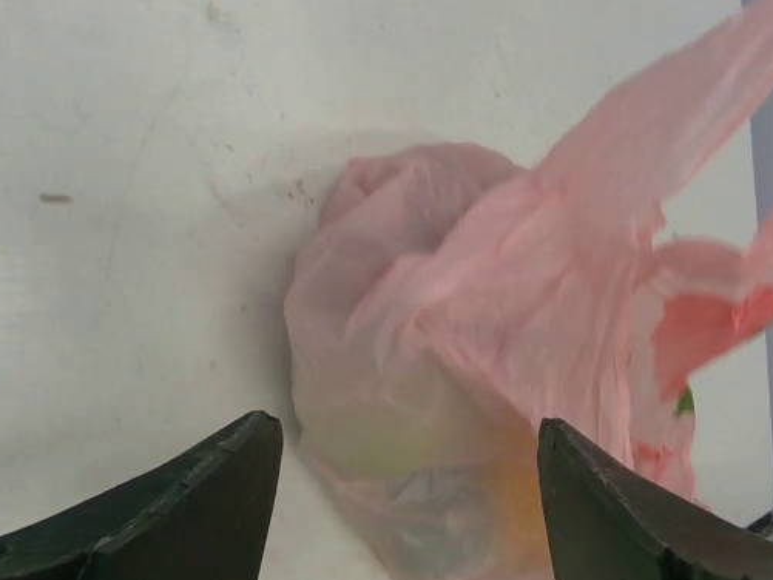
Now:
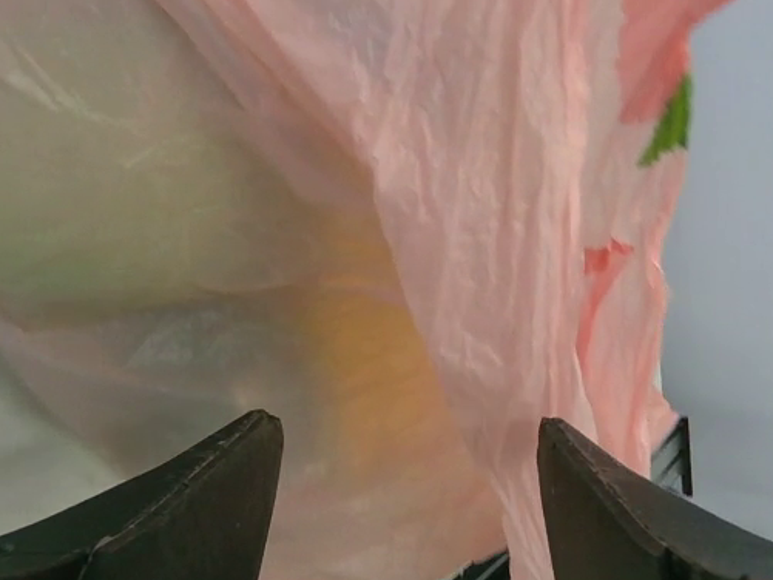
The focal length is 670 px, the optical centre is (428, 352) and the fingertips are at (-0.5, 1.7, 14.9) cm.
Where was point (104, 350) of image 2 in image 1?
[383, 493]
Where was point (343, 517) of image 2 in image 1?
out of view
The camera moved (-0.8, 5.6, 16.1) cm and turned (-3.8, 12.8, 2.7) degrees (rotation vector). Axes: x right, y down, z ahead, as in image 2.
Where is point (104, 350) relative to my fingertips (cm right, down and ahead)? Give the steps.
Match in image 1: (383, 493)
Lens distortion: small
Corrected for the turn = (383, 493) rotated by (3.8, -12.8, -2.7) degrees = (235, 457)
Disparity in x = 235 - 104 = 131 px
Pixels from centre = 235 - 428 = -193 px
Depth = (focal length * move right - pixels from centre * move ahead) / disparity = (670 * (-0.8) - (-193) * 16.1) / 131 = (-536 - (-3107.3)) / 131 = 2571.3 / 131 = 19.6 cm
Right of the camera = (x - centre x) * depth / focal length = (104 - 428) * 19.6 / 670 = -9.5 cm
Down from the camera = (y - centre y) * depth / focal length = (350 - 352) * 19.6 / 670 = -0.1 cm
Offset = (right, down, depth) - fingertips = (-9.5, -0.1, 19.6) - (-0.5, 1.7, 14.9) = (-9.0, -1.8, 4.7) cm
Would closing now pinch that exact spot? no
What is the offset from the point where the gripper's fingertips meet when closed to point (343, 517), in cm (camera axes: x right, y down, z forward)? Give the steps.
Match in image 1: out of view, so can't triangulate
Depth by eye ~ 23.9 cm
Right of the camera = (x - centre x) * depth / focal length = (343 - 428) * 23.9 / 670 = -3.0 cm
Down from the camera = (y - centre y) * depth / focal length = (517 - 352) * 23.9 / 670 = 5.9 cm
Offset = (right, down, depth) - fingertips = (-3.0, 5.9, 23.9) - (-0.5, 1.7, 14.9) = (-2.5, 4.2, 9.0) cm
Would closing now pinch that exact spot? no
